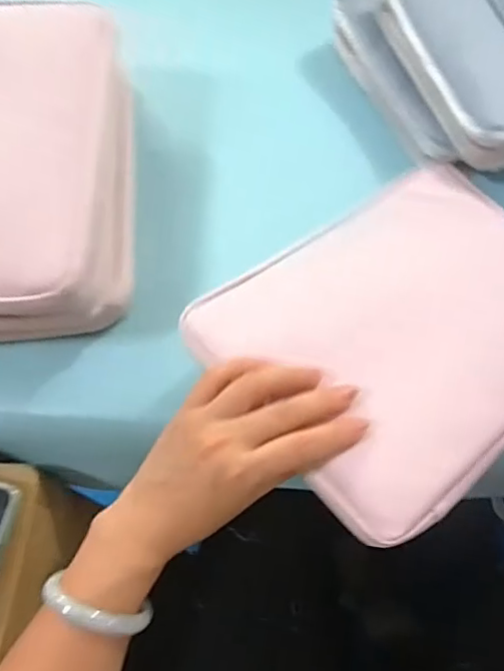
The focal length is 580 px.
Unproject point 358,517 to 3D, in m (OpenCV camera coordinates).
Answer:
(0.066, 0.113, 0.335)

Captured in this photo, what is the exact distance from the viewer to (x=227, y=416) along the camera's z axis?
348mm

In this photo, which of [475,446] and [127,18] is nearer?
[475,446]

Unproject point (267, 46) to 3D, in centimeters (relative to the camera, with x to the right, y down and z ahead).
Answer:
(3.2, -37.6, 87.2)

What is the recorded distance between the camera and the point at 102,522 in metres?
0.362

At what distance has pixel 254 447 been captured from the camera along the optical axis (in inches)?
13.26

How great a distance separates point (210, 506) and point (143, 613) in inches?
3.75

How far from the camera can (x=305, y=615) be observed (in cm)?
57.4

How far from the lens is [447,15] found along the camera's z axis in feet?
1.736

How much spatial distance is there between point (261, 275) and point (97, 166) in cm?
16.5

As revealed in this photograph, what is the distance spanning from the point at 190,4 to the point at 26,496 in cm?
67.7

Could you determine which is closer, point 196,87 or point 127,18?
point 196,87

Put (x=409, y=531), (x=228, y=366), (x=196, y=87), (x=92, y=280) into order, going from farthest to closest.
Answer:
(x=196, y=87) → (x=92, y=280) → (x=228, y=366) → (x=409, y=531)

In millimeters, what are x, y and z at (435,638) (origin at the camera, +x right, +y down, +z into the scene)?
(276, 459, 778)

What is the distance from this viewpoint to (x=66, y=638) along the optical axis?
34.1 cm

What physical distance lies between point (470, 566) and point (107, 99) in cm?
73.1

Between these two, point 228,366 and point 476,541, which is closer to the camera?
point 228,366

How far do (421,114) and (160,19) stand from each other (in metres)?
0.467

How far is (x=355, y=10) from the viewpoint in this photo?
0.594 meters

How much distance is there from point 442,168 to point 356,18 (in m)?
0.181

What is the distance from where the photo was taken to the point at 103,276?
49.0 centimetres

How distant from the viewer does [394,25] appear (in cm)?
56.1

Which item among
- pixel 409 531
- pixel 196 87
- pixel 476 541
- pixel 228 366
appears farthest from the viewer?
pixel 476 541
